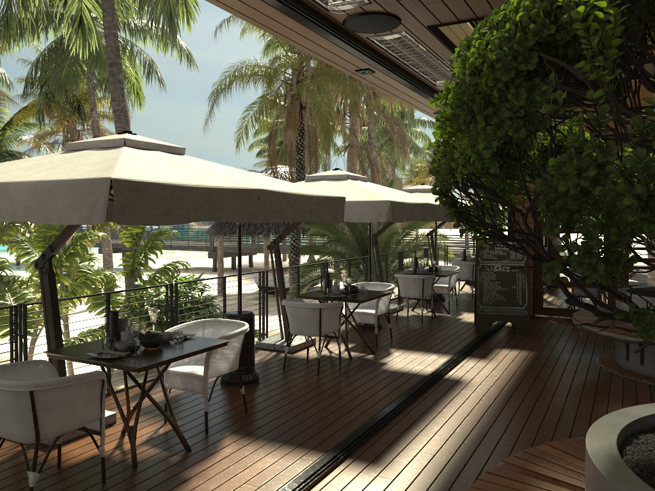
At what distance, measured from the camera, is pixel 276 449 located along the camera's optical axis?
4.16m

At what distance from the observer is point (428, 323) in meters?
9.23

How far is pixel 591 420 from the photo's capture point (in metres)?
4.76

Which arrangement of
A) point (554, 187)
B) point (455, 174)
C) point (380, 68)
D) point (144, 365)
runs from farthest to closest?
point (380, 68) > point (144, 365) > point (455, 174) > point (554, 187)

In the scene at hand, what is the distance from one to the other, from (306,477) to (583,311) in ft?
16.4

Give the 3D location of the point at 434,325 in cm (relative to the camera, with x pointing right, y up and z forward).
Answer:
(171, -145, 906)

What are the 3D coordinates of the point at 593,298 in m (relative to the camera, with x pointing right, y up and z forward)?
(1.01, -0.24, 2.15)

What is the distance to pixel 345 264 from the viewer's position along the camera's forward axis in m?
16.6

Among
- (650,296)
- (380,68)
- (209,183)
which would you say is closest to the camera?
(209,183)

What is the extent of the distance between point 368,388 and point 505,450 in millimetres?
1755

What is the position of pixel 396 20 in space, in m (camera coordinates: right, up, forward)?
(0.44, 1.38, 3.64)

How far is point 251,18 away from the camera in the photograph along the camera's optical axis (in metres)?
3.66

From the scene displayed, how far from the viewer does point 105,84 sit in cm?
2315

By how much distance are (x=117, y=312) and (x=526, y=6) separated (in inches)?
145

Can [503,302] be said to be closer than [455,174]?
No

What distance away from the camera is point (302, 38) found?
404 cm

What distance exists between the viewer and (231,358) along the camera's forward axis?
15.4 feet

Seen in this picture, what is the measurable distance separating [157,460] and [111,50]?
11492 millimetres

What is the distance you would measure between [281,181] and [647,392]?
414 cm

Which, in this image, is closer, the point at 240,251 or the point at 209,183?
the point at 209,183

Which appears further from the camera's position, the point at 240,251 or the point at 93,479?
the point at 240,251

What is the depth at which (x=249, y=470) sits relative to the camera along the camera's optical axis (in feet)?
12.5

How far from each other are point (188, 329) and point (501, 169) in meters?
3.41
